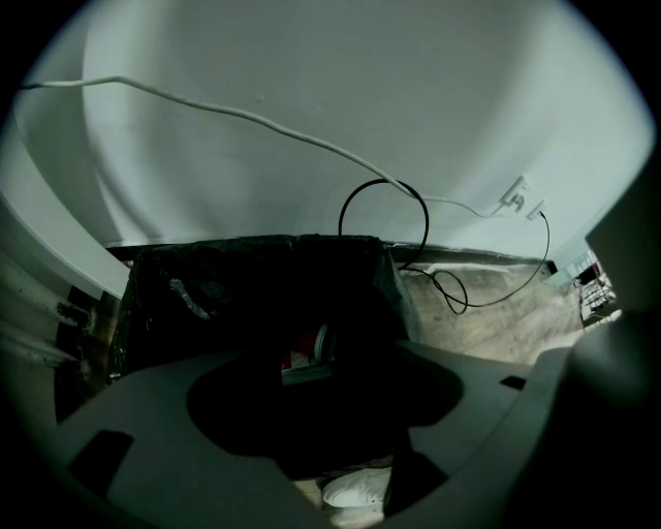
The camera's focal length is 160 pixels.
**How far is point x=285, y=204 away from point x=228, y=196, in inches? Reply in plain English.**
The straight-line distance between point x=285, y=204 and point x=228, y=196 is 4.4 in.

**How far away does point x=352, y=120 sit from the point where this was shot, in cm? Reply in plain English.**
The distance between the lens and point x=352, y=120 is 17.0 cm.

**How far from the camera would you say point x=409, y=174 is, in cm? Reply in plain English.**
Relative to the camera, point x=409, y=174 sits at a depth of 24.4 cm.

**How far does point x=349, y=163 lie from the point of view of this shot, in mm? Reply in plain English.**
From the lens, point x=349, y=163 is about 229 mm away.

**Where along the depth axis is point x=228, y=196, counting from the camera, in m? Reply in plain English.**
From where the picture was taken, point x=228, y=196 is about 0.256 m away.

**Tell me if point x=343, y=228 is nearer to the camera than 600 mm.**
Yes

